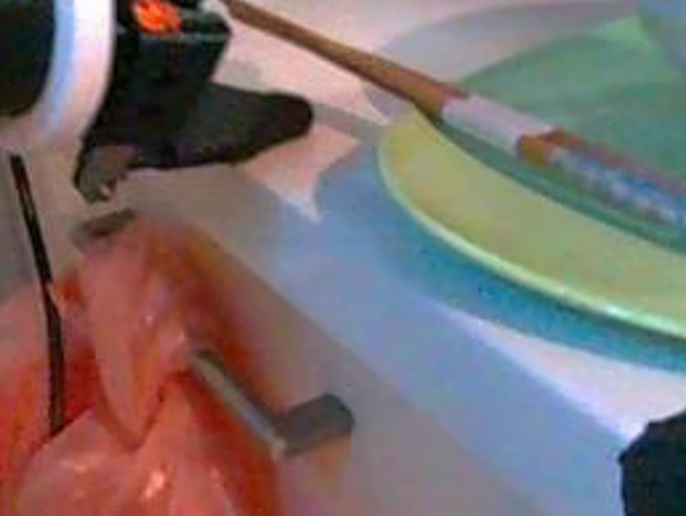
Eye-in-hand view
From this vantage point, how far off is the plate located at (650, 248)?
Depth: 9.9 in.
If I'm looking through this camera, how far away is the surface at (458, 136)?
Approximately 11.8 in.
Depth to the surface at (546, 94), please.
I'd say 13.1 in.
